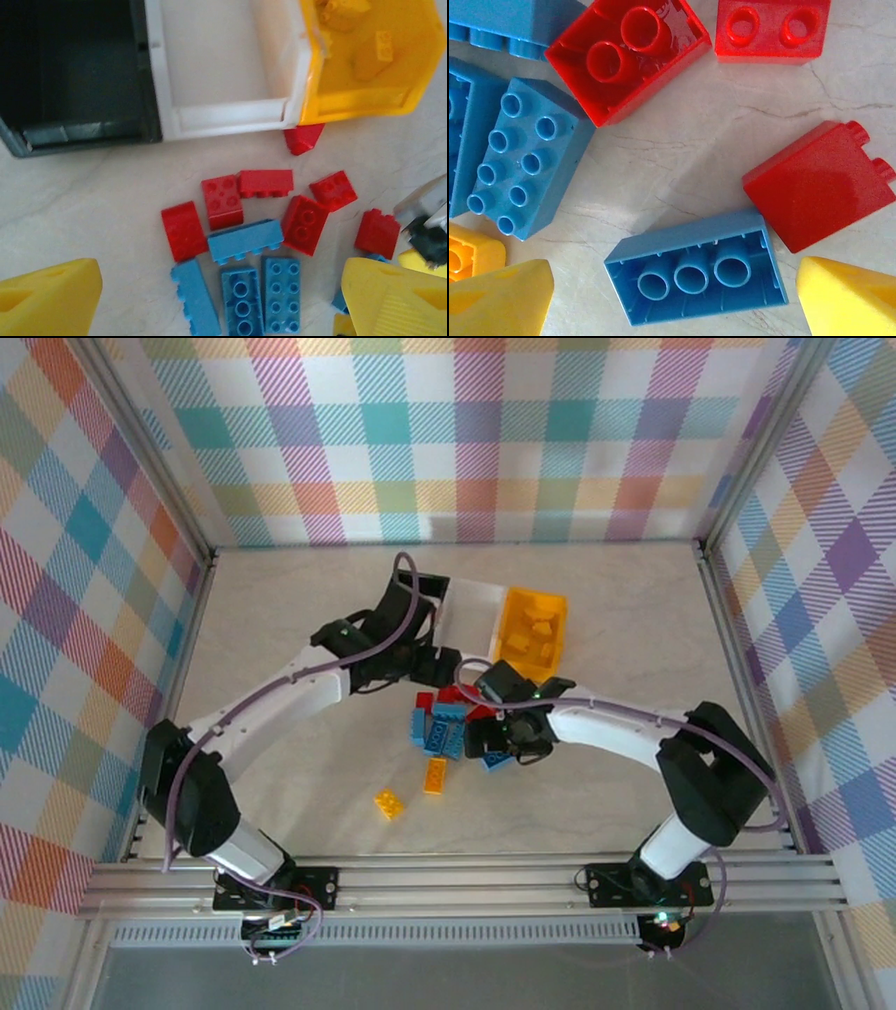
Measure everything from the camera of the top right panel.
Depth comparison of point column 584, row 308 and point column 889, row 212: the farther is point column 584, row 308.
Point column 819, row 189 has a depth from the camera of 92 millimeters.
The depth of the upturned blue brick located at column 697, row 276 is 107 millimeters.
